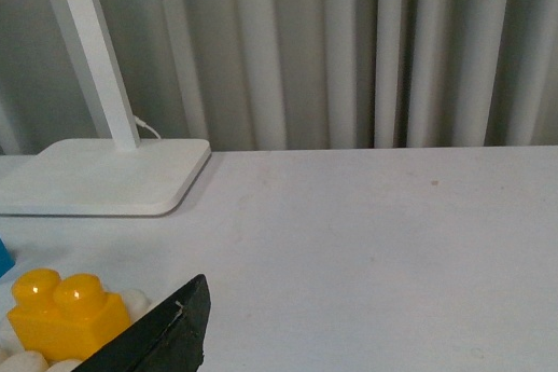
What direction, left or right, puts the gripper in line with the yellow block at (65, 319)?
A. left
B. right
A

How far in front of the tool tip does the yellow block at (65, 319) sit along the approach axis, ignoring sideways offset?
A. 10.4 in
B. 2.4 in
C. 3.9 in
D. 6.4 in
C

